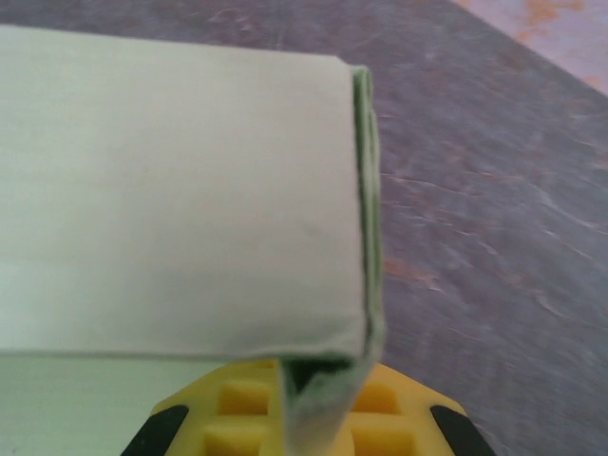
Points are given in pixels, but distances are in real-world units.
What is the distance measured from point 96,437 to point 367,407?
84 millimetres

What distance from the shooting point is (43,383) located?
0.112 m

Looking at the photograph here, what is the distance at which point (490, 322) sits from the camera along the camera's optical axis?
0.477ft

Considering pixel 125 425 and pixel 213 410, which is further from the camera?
pixel 125 425

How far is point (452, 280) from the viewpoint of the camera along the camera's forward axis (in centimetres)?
15.5

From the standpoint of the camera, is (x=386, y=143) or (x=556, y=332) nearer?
(x=556, y=332)

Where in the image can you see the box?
(328, 400)

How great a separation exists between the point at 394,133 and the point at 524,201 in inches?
3.06

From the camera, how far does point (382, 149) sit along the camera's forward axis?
0.202 m

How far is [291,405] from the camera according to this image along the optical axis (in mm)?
63

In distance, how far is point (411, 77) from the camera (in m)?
0.255

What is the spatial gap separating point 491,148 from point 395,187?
0.076 meters

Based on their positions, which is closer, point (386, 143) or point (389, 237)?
point (389, 237)

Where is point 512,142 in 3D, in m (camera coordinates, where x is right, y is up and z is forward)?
(0.124, 0.050, 0.224)

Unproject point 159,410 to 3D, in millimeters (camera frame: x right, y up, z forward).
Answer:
(-25, -31, 62)

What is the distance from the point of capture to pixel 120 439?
0.106 metres

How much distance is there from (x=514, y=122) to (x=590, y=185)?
0.060 m

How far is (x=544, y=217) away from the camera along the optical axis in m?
0.187
